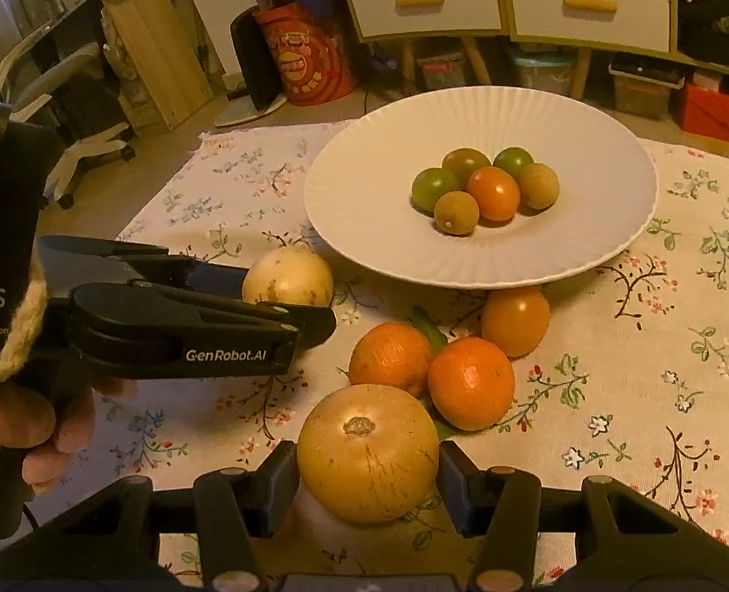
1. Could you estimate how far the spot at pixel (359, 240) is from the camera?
0.232 m
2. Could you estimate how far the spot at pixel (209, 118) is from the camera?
1.534 m
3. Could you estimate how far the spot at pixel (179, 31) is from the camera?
1.477 m
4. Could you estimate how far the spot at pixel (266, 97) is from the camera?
1.318 m
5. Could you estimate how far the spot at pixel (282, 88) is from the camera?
1.370 m
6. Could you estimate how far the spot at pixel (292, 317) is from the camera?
0.186 m
